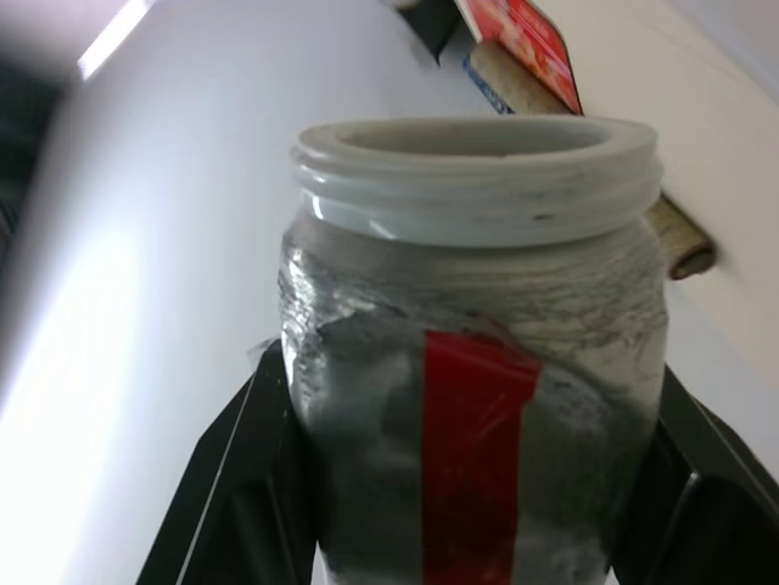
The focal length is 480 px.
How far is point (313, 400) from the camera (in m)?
0.061
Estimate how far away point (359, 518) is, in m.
0.063
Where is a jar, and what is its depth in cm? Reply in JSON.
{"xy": [415, 414], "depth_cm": 5.6}
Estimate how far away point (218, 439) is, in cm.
6.2
